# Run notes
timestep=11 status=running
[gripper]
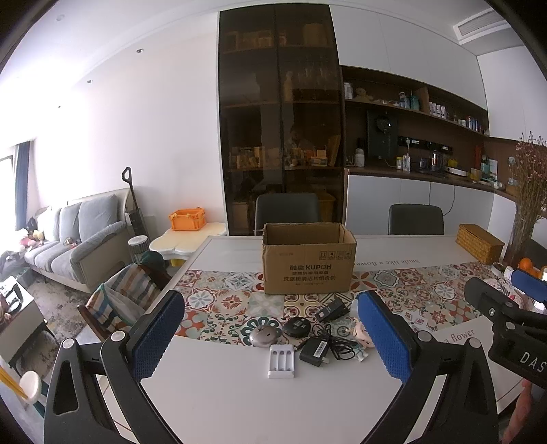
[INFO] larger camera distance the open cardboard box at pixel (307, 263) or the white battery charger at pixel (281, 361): The open cardboard box
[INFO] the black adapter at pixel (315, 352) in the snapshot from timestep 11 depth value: 13.2 inches
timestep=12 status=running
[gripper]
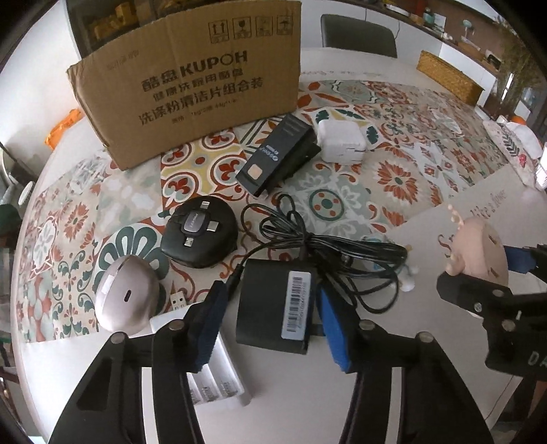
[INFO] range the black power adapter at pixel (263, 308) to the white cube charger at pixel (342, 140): 6.1 inches
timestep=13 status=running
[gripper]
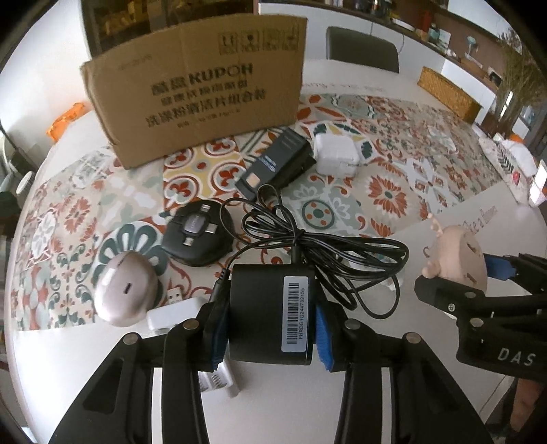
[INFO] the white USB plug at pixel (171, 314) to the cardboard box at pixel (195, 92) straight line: 7.9 inches
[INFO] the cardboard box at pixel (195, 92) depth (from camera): 6.5 inches
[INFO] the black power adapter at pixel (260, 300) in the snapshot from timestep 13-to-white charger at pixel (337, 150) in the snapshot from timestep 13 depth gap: 3.7 inches
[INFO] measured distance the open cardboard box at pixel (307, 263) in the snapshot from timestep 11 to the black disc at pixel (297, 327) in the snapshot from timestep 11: 6.3 inches
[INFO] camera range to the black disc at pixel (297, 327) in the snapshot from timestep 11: 15.9 inches
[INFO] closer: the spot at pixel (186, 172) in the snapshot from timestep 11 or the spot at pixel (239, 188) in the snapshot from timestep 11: The spot at pixel (239, 188) in the snapshot from timestep 11
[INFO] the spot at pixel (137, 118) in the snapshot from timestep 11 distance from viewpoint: 63.1 inches
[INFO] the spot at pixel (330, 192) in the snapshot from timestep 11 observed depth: 57.7 inches
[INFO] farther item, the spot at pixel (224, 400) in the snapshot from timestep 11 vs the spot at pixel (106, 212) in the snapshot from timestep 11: The spot at pixel (106, 212) in the snapshot from timestep 11
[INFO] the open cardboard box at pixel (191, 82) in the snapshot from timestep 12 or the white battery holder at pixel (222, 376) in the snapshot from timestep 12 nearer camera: The white battery holder
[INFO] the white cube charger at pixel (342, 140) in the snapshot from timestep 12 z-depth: 6.7 inches
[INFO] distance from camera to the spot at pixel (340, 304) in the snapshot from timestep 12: 3.6 inches
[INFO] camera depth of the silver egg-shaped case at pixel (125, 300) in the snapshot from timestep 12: 4.3 inches
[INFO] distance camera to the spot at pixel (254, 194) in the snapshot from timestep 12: 6.1 inches
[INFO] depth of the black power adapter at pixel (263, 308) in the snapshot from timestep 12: 4.2 inches
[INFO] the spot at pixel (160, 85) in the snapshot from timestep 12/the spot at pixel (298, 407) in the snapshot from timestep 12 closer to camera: The spot at pixel (298, 407) in the snapshot from timestep 12
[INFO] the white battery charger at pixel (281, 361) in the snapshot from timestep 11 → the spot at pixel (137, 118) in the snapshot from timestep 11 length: 92.5 inches
